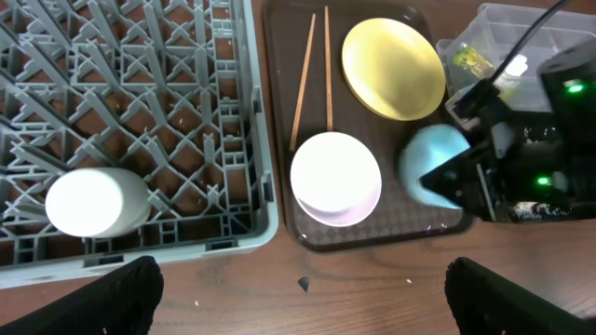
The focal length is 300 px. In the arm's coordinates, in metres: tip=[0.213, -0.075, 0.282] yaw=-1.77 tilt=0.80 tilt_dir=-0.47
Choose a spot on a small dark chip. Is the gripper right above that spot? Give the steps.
Small dark chip: at (303, 283)
Going straight down, the gripper lands at: (233, 265)
Error right in the picture: about 0.087 m
Error up in the picture: about -0.020 m
Picture right, in the arm's axes = (cos(yaw), sin(yaw)) = (cos(-1.77), sin(-1.77)) = (-0.198, -0.980)
Picture up, in the arm's axes = (-sin(yaw), cos(yaw)) = (0.980, -0.198)
Move = error right * picture right + error up * picture up = 0.087 * (-0.198, -0.980) + (-0.020) * (0.980, -0.198) = (-0.037, -0.081) m
Target = tip + move = (0.213, -0.075) + (-0.037, -0.081) = (0.176, -0.156) m
Length of the move = sqrt((-0.037)^2 + (-0.081)^2) = 0.089 m
Lined up (within 0.02 m)? 0.089 >= 0.02, so no
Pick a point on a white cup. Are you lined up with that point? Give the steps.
White cup: at (93, 201)
Going straight down, the gripper lands at: (233, 265)
Error right in the picture: about -0.126 m
Error up in the picture: about 0.050 m
Picture right, in the arm's axes = (cos(yaw), sin(yaw)) = (cos(-1.77), sin(-1.77)) = (-0.198, -0.980)
Picture up, in the arm's axes = (-sin(yaw), cos(yaw)) = (0.980, -0.198)
Move = error right * picture right + error up * picture up = -0.126 * (-0.198, -0.980) + 0.050 * (0.980, -0.198) = (0.074, 0.114) m
Target = tip + move = (0.213, -0.075) + (0.074, 0.114) = (0.287, 0.039) m
Length of the move = sqrt(0.074^2 + 0.114^2) = 0.136 m
Lined up (within 0.02 m)? 0.136 >= 0.02, so no
